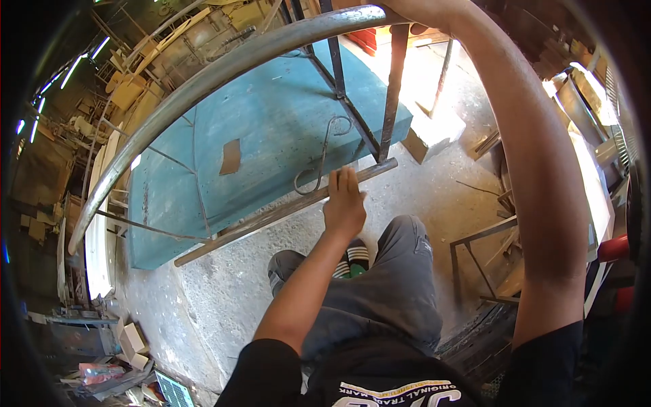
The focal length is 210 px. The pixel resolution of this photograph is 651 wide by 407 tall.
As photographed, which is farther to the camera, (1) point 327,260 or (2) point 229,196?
(2) point 229,196

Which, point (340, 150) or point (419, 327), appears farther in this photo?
point (340, 150)

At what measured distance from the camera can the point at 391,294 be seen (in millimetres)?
485

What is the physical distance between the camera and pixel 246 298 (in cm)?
111.0

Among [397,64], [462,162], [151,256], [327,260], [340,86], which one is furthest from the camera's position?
[462,162]

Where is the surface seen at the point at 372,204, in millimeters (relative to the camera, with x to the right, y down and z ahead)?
(257, -52, 1116)

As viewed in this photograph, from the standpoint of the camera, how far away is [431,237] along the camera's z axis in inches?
38.60

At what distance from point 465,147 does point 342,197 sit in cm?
109.5

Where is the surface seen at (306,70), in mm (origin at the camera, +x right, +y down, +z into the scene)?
(-68, -527, 630)

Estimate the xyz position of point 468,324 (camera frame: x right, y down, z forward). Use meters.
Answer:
(0.781, 0.602, 0.809)

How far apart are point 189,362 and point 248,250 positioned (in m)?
1.28

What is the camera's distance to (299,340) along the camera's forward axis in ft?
1.03

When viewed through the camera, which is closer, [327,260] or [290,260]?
[327,260]

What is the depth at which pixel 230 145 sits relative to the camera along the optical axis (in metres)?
0.58

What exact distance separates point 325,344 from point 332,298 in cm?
13.6

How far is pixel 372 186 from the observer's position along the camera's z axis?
112.5 cm

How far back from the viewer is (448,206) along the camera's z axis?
39.97 inches

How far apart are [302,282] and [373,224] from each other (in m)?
0.80

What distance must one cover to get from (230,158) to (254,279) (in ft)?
2.62

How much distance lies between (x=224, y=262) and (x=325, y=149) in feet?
3.42

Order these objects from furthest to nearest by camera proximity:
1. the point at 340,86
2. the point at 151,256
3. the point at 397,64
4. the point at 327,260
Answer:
the point at 151,256
the point at 340,86
the point at 327,260
the point at 397,64

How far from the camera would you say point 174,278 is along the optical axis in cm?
138.6

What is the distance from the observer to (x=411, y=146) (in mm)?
1086
